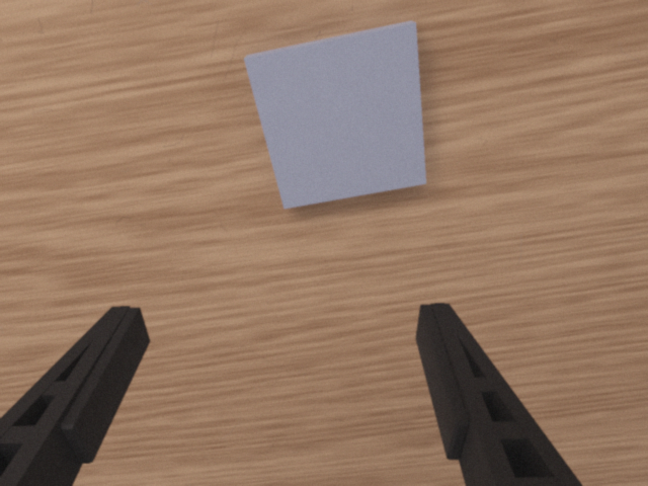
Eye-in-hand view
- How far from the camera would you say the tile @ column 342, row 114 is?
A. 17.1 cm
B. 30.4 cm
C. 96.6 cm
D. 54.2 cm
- A
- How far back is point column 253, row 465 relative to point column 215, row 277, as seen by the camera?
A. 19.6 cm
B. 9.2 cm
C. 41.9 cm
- B
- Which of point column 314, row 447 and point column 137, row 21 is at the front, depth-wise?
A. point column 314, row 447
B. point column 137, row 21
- B
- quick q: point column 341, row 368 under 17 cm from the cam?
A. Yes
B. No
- B
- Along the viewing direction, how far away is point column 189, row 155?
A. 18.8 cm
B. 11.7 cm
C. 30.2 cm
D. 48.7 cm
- A
